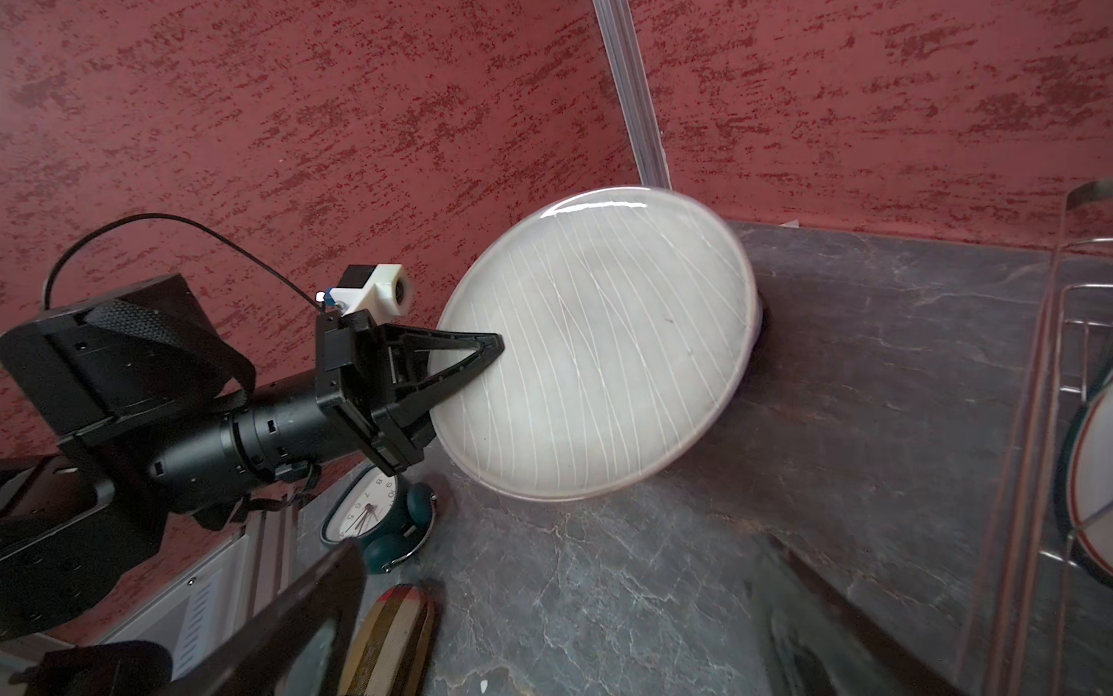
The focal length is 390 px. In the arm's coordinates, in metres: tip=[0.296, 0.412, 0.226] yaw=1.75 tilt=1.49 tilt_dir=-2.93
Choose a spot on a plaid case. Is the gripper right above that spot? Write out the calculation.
Plaid case: pixel (392, 644)
Spot straight below the gripper: below the picture
Offset right in the picture ≈ -0.200 m
Offset up in the picture ≈ 0.082 m
Picture right, in the arm's axes = (cos(yaw), sin(yaw)) = (cos(1.75), sin(1.75)) = (-0.178, 0.984)
Picture up, in the arm's axes = (-sin(yaw), cos(yaw)) = (-0.984, -0.178)
Move = offset right × picture right + offset up × picture up = -0.200 × (-0.178, 0.984) + 0.082 × (-0.984, -0.178) = (-0.045, -0.211) m
New position = tip + move = (0.296, 0.412) + (-0.045, -0.211) = (0.251, 0.201) m
Length of the move = √((-0.045)² + (-0.211)²) = 0.216 m
Lined up (within 0.02 m)? 0.216 ≥ 0.02, so no
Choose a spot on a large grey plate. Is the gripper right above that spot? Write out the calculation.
Large grey plate: pixel (595, 354)
Spot straight below the gripper: below the picture
Offset right in the picture ≈ 0.011 m
Offset up in the picture ≈ 0.150 m
Picture right, in the arm's axes = (cos(yaw), sin(yaw)) = (cos(1.75), sin(1.75)) = (-0.178, 0.984)
Picture up, in the arm's axes = (-sin(yaw), cos(yaw)) = (-0.984, -0.178)
Move = offset right × picture right + offset up × picture up = 0.011 × (-0.178, 0.984) + 0.150 × (-0.984, -0.178) = (-0.150, -0.016) m
New position = tip + move = (0.296, 0.412) + (-0.150, -0.016) = (0.146, 0.396) m
Length of the move = √((-0.150)² + (-0.016)²) = 0.151 m
Lined up (within 0.02 m)? 0.151 ≥ 0.02, so no
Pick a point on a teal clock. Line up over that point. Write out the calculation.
Teal clock: pixel (373, 512)
Spot straight below the gripper: below the picture
Offset right in the picture ≈ -0.253 m
Offset up in the picture ≈ 0.191 m
Picture right, in the arm's axes = (cos(yaw), sin(yaw)) = (cos(1.75), sin(1.75)) = (-0.178, 0.984)
Picture up, in the arm's axes = (-sin(yaw), cos(yaw)) = (-0.984, -0.178)
Move = offset right × picture right + offset up × picture up = -0.253 × (-0.178, 0.984) + 0.191 × (-0.984, -0.178) = (-0.143, -0.283) m
New position = tip + move = (0.296, 0.412) + (-0.143, -0.283) = (0.153, 0.129) m
Length of the move = √((-0.143)² + (-0.283)²) = 0.317 m
Lined up to begin with (within 0.02 m)? 0.317 ≥ 0.02, so no
